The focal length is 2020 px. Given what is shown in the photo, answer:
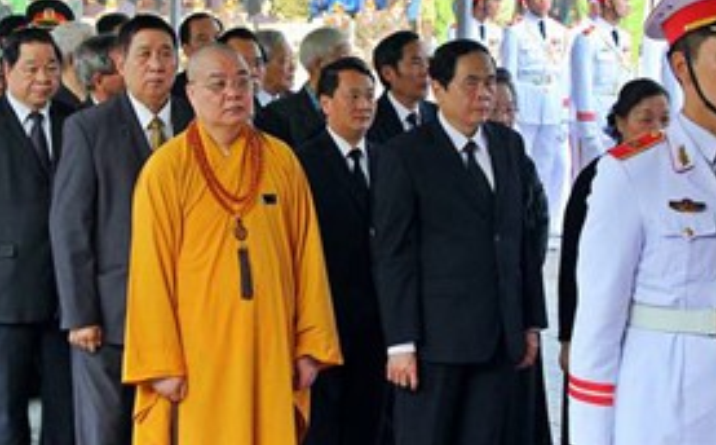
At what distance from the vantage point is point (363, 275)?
6.89 meters

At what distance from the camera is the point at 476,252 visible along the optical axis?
6099 mm

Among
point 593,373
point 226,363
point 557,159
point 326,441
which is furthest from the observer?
point 557,159

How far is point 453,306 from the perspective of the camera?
238 inches

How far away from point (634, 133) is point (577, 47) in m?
8.88

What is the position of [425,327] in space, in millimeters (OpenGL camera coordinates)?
(202, -315, -6071)

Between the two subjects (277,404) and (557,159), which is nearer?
(277,404)

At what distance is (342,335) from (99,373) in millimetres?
849

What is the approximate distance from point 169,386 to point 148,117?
4.16 feet

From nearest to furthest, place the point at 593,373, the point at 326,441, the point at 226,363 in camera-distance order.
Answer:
the point at 593,373 < the point at 226,363 < the point at 326,441

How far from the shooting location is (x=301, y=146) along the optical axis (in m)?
7.02

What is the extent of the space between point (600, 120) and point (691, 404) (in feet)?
35.1

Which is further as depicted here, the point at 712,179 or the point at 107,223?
the point at 107,223

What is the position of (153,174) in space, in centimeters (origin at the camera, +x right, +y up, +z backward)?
(-58, 14, -579)

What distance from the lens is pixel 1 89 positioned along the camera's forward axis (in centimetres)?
768

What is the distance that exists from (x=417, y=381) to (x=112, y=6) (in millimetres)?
12334

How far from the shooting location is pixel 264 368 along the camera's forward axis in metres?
5.83

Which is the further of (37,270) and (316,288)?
(37,270)

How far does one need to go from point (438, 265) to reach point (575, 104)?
9023mm

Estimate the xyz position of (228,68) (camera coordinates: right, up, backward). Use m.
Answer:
(-0.37, 0.44, -5.81)

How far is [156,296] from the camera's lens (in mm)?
5759

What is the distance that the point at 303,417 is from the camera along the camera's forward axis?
6062mm

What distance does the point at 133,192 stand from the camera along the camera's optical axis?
6.49 metres
